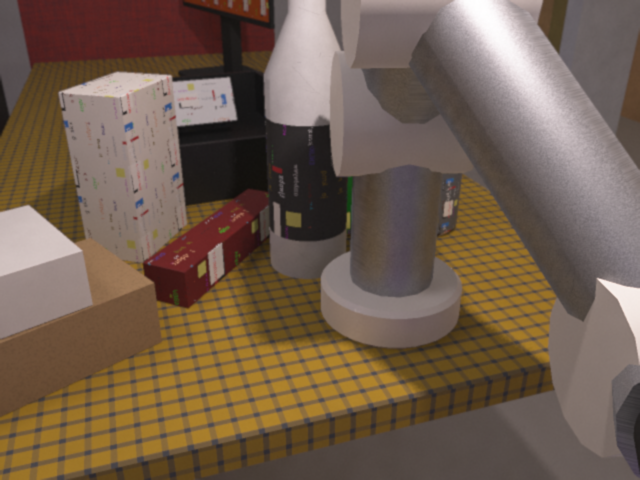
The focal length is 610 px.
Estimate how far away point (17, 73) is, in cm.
369.9
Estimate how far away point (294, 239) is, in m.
0.569
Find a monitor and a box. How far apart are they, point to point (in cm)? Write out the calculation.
Monitor: at (232, 29), depth ≈ 134.2 cm
Box: at (126, 161), depth ≈ 56.5 cm
Difference across the image ≈ 39.1 cm
Depth difference = 134.2 − 56.5 = 77.7 cm
Distance = √(difference across the image² + depth difference²) = √(39.1² + 77.7²) = 87.0 cm
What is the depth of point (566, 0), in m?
4.041
